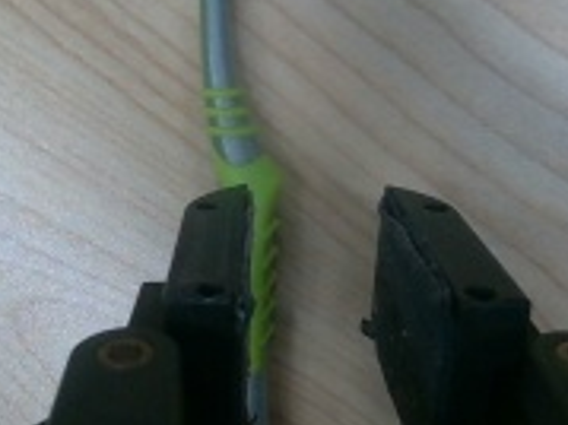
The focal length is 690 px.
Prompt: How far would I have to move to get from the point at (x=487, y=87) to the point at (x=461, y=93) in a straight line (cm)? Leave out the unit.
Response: 0.5

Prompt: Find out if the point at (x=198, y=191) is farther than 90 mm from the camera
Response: Yes

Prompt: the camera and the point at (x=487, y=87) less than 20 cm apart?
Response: Yes

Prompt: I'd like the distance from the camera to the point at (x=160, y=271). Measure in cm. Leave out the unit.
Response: 13.3

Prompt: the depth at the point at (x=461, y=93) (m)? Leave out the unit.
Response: 0.133

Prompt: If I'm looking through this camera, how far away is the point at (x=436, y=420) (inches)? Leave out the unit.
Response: 3.1

